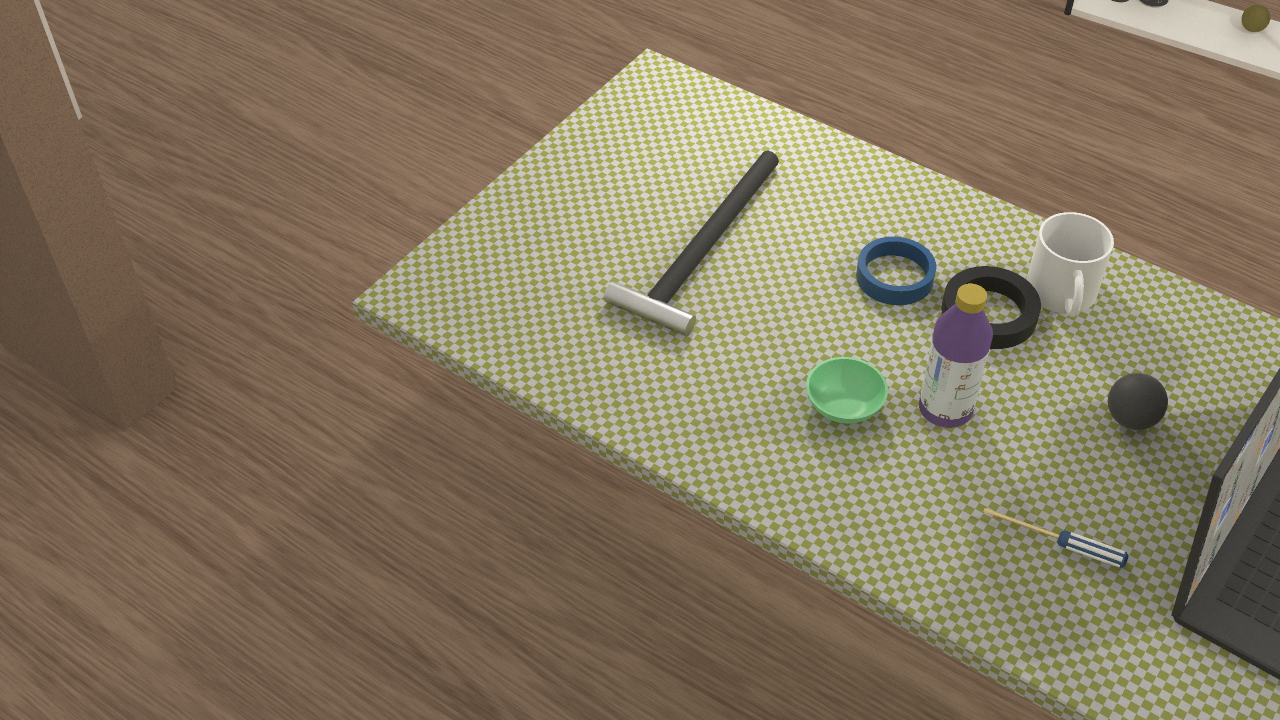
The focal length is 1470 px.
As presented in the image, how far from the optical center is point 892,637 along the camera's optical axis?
2162mm

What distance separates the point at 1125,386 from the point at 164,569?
1.448 m

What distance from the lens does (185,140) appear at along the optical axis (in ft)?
9.590

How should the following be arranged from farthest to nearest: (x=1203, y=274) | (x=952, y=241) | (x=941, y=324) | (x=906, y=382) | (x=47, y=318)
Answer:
1. (x=1203, y=274)
2. (x=47, y=318)
3. (x=952, y=241)
4. (x=906, y=382)
5. (x=941, y=324)

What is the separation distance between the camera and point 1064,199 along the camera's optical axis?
109.82 inches

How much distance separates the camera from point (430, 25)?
317.1 cm

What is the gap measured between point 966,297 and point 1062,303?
0.894 ft

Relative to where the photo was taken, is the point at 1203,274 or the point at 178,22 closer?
the point at 1203,274

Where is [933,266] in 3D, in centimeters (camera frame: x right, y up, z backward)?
(35.0, 11.1, -175.2)

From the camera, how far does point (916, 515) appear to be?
1.541 m

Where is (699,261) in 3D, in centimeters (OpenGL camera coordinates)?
(7.2, 11.9, -177.5)

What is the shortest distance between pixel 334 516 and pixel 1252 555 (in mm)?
1377

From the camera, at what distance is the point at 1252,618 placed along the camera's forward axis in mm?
1442

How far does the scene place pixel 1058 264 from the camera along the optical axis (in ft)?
5.520

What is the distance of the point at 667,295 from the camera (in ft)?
5.673

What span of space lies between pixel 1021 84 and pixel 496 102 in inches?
42.44

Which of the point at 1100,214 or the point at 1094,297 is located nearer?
the point at 1094,297
